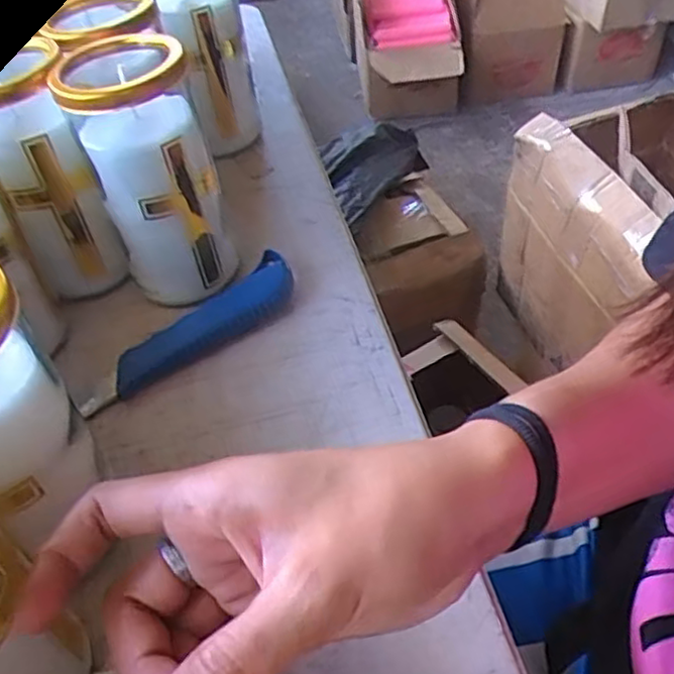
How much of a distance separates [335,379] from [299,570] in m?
0.181

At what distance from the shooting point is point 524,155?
94.7 cm

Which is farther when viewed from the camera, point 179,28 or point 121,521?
point 179,28

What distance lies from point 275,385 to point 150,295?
105 mm

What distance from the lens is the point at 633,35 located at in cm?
192.9

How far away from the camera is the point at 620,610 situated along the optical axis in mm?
373

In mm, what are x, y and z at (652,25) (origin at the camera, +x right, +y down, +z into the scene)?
(869, -858, 1891)

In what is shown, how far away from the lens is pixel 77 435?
0.284 m

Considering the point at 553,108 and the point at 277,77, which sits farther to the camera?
the point at 553,108

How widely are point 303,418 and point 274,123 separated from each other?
0.982ft

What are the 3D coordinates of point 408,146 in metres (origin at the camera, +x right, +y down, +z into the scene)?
(0.134, -0.358, 1.290)

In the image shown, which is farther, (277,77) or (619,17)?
(619,17)

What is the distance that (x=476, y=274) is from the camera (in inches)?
44.26

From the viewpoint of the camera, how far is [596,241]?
0.824m

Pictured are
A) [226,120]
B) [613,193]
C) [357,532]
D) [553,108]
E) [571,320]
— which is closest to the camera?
[357,532]

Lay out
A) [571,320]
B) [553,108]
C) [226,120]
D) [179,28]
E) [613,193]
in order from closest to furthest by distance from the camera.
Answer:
[179,28], [226,120], [613,193], [571,320], [553,108]

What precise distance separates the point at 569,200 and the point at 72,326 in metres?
0.660

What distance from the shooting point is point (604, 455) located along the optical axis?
27.3 centimetres

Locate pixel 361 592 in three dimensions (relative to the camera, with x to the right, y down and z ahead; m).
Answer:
(0.007, 0.072, 0.194)

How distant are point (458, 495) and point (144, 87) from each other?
0.243 metres

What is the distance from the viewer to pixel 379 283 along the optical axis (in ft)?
3.518

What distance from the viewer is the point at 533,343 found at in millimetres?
1059

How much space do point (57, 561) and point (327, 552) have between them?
0.089m
